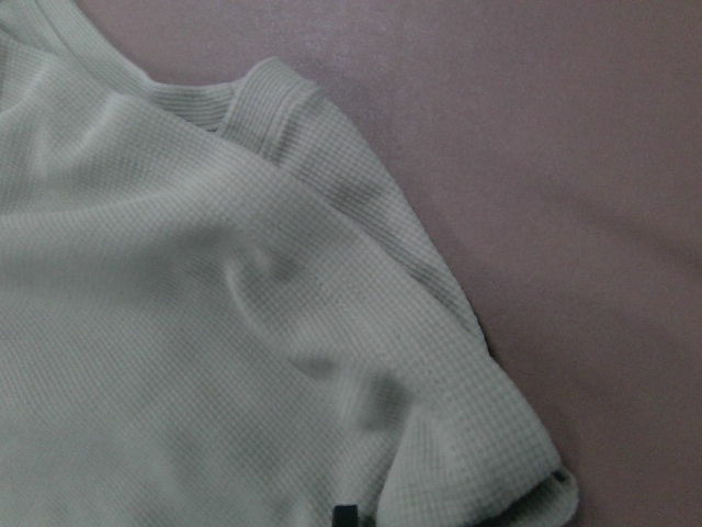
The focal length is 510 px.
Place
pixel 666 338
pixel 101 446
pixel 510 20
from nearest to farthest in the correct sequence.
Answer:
pixel 666 338 → pixel 510 20 → pixel 101 446

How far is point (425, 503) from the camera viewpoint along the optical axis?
0.14 m

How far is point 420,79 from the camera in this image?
0.575 ft

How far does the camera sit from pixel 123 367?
7.43 inches

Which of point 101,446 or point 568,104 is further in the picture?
point 101,446

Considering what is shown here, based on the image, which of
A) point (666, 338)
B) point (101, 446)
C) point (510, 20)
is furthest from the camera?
point (101, 446)

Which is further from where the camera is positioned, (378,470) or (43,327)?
(43,327)

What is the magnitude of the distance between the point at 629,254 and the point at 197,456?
0.15 m

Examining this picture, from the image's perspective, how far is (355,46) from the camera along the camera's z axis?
0.18 meters

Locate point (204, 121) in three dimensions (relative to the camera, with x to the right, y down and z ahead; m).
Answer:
(-0.055, -0.052, 0.189)

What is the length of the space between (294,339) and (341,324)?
0.02m

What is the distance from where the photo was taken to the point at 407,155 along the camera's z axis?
0.570 feet

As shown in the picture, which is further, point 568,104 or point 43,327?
point 43,327

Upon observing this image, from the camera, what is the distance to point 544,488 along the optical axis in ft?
0.47

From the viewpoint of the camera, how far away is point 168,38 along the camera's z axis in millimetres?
207

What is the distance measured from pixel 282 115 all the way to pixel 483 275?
86mm

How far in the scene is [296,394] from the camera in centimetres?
17.1

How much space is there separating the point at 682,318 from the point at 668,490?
0.157 feet

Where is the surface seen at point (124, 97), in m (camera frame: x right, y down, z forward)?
(-0.084, -0.060, 0.186)

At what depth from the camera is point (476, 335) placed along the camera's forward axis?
156 millimetres

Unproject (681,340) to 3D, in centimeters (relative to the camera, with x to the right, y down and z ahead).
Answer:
(9.4, 2.3, 14.4)

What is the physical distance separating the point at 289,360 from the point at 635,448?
4.21 inches

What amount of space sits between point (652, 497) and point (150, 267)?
0.17 meters
